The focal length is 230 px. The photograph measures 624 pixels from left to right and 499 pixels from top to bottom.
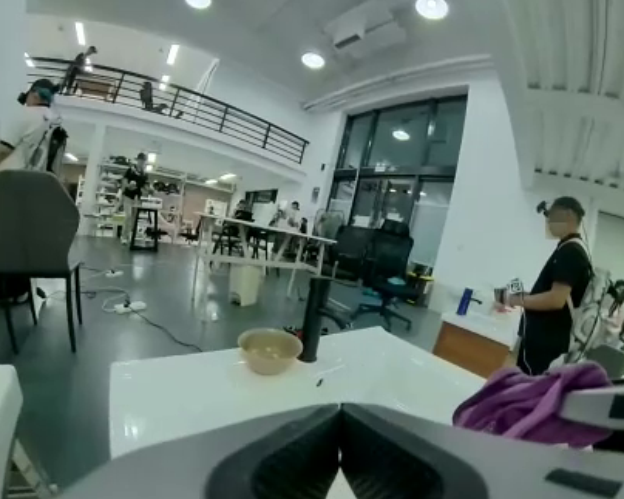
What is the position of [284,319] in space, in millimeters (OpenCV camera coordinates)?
(-225, 555, 1811)

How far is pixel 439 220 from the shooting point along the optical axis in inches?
155.28

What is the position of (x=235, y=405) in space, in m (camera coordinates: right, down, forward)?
(-0.112, 0.212, 0.273)

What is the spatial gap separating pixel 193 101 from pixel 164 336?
5217 millimetres

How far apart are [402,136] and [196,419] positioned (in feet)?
18.748

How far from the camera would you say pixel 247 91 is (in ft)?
16.974

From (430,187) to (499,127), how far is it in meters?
1.653

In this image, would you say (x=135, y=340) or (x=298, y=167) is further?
(x=298, y=167)

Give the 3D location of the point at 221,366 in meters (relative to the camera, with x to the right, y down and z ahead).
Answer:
(-0.156, 0.192, 0.349)

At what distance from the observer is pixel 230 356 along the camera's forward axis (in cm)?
38.3

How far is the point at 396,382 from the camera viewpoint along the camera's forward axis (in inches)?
16.36

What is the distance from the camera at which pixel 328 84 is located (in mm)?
5467

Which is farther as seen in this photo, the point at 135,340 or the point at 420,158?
the point at 420,158

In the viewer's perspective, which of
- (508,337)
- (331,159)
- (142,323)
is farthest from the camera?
(331,159)

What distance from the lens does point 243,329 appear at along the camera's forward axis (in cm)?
147.4

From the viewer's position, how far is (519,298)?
3.015 ft

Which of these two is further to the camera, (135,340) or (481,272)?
(481,272)

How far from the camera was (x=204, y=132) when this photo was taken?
4584 mm

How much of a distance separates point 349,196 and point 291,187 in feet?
6.271

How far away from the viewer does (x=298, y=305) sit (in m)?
2.261

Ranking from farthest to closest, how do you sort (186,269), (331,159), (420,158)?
(331,159)
(420,158)
(186,269)

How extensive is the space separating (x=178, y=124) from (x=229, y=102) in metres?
1.345

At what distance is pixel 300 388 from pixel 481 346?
3.542 ft
